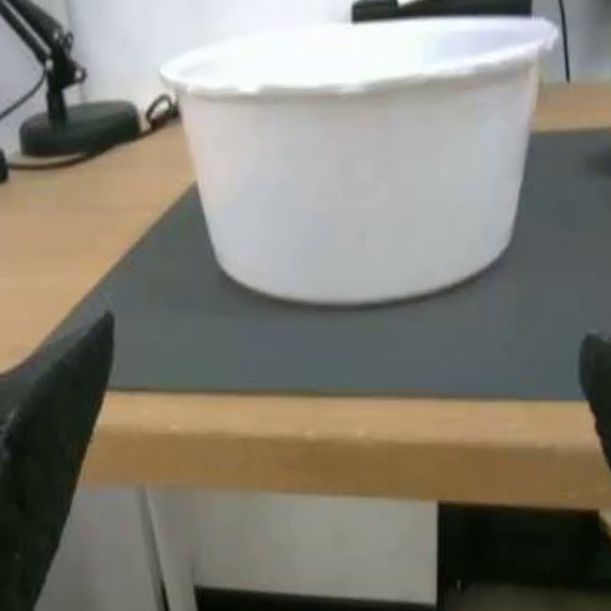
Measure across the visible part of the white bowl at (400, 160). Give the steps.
Actual span ≈ 17.6 cm
Edges: (196, 174), (524, 152)
Span in pixels = √((524 − 196)² + (174 − 152)²) = 329 px
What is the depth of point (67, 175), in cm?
63.1
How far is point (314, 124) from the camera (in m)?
0.279
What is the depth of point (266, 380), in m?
0.282
